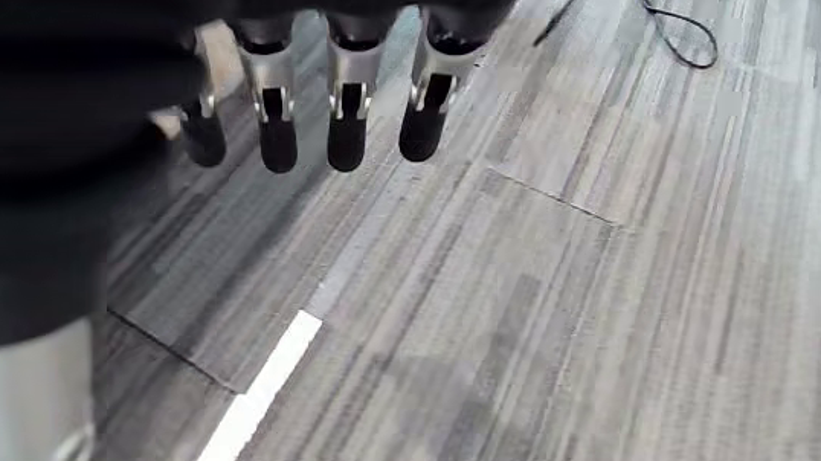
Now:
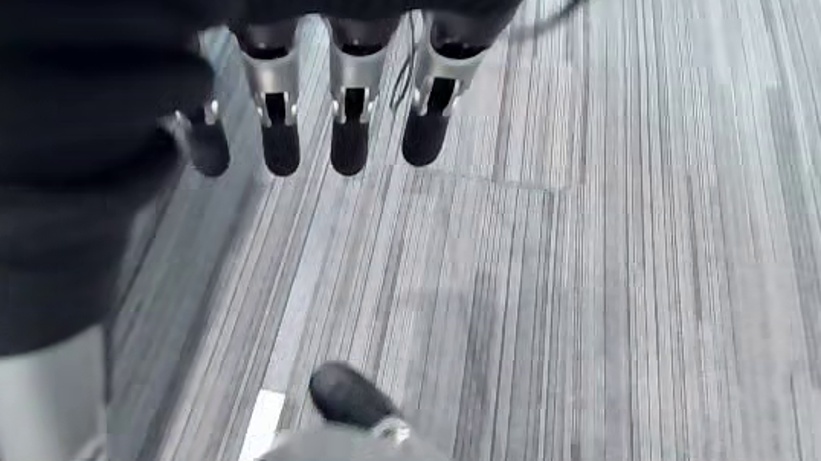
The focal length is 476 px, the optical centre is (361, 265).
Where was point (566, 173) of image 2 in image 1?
on the gripper
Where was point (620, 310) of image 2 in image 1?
on the gripper
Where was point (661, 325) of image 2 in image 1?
on the gripper
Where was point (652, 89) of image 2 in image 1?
on the gripper
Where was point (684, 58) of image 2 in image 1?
on the gripper
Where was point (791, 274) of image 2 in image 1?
on the gripper
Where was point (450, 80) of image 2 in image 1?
on the gripper
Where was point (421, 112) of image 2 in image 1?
on the gripper
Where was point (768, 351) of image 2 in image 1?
on the gripper
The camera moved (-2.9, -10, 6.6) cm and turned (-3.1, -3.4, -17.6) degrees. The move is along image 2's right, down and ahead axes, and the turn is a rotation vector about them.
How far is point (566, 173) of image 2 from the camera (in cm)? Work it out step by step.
Same point in image 1: it moves with the camera, so can't triangulate
Depth ≈ 7.0 cm
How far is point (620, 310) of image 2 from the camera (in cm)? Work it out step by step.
Same point in image 1: it moves with the camera, so can't triangulate
Depth ≈ 7.8 cm
